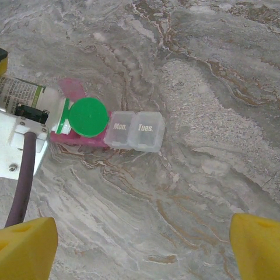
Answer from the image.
Q: What's the depth of the green cap located at (87,116) in this frame?
A. 42.6 cm
B. 11.5 cm
C. 6.0 cm
D. 22.2 cm
A: D
Q: Depth to the marble table located at (227,187), please.
A. 4.9 cm
B. 20.0 cm
C. 2.4 cm
D. 9.9 cm
A: B
Q: Depth reading at the surface at (52,57)?
A. 144.7 cm
B. 58.7 cm
C. 92.1 cm
D. 37.3 cm
A: D
Q: what depth is the pill case located at (132,131) at
A. 23.1 cm
B. 40.5 cm
C. 13.2 cm
D. 70.9 cm
A: A
Q: What's the range from the camera to the surface at (105,72)?
A. 19.2 cm
B. 31.6 cm
A: B
Q: What distance is the surface at (159,118) from the camera at?
A. 10.8 cm
B. 23.8 cm
C. 16.0 cm
D. 35.4 cm
A: B
Q: I need to know which of the surface at (135,157) and the surface at (225,168) is farther from the camera.
A. the surface at (135,157)
B. the surface at (225,168)
A: A
Q: Find the depth of the surface at (202,119).
A. 23.7 cm
B. 11.5 cm
C. 16.5 cm
D. 34.1 cm
A: A
